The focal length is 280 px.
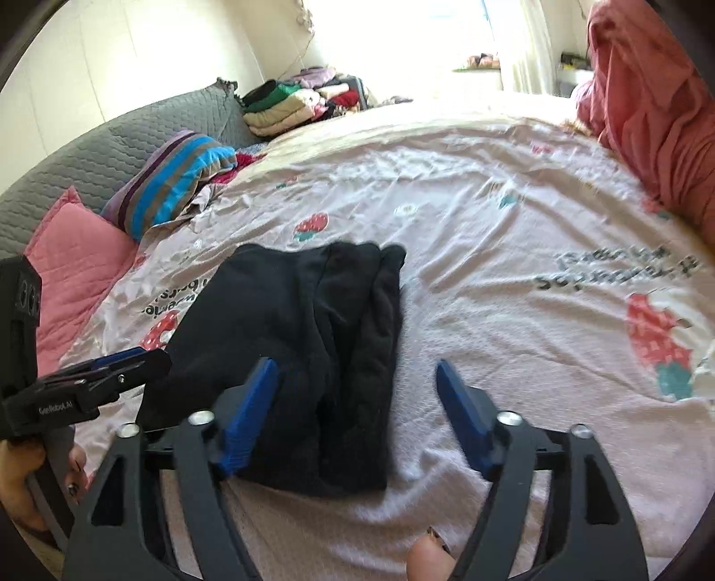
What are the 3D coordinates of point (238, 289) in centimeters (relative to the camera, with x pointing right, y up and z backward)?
(-11.0, 0.4, -24.3)

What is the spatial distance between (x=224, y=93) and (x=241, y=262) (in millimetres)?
1872

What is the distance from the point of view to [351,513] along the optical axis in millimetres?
117

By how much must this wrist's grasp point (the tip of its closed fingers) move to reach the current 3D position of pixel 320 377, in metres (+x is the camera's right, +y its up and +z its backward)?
(-0.020, -0.008, -0.012)

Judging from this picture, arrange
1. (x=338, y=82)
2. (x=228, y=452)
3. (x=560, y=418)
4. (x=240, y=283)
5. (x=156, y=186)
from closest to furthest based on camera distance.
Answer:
(x=228, y=452), (x=560, y=418), (x=240, y=283), (x=156, y=186), (x=338, y=82)

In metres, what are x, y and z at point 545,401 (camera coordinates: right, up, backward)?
(0.124, -0.070, -0.136)

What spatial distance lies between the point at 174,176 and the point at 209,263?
61.5 centimetres

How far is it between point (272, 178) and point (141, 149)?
86.9 centimetres

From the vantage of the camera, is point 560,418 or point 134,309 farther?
point 134,309

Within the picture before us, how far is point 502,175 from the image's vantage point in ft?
1.19

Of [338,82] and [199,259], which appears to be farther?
[338,82]

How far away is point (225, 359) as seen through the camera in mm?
168

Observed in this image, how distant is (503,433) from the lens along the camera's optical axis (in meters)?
0.07

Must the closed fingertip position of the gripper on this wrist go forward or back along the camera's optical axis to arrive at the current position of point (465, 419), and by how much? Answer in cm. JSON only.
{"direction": "back", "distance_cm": 5.1}

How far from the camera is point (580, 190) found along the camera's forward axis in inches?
10.61

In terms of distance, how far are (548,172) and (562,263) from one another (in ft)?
0.72

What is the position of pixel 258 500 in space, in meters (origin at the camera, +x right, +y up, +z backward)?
(-0.065, -0.137, -0.136)

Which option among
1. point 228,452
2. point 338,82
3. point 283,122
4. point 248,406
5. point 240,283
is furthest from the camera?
point 338,82

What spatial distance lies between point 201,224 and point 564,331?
723mm

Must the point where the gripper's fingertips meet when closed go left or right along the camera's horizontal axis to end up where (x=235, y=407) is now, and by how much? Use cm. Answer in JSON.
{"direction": "left", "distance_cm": 4.1}

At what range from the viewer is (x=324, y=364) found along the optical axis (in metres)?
0.15

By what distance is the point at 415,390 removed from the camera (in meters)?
0.18

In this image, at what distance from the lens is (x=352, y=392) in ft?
0.48

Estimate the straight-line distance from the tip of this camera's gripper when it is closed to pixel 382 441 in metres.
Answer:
0.05

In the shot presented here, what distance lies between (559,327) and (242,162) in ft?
4.09

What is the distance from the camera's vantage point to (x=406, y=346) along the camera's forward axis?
208mm

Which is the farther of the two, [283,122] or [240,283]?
[283,122]
